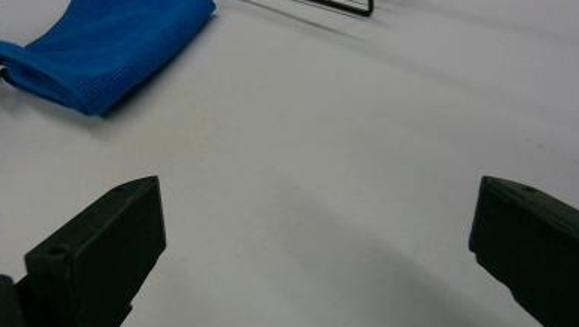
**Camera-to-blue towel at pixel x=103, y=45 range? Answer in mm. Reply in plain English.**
Around 272 millimeters.

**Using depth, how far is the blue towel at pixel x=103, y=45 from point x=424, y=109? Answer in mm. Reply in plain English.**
They're about 257 millimeters apart.

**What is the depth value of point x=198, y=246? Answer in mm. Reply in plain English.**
About 159 millimeters.

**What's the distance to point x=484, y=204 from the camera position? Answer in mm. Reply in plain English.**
I'd say 85 millimeters.

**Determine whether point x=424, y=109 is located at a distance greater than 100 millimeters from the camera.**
Yes

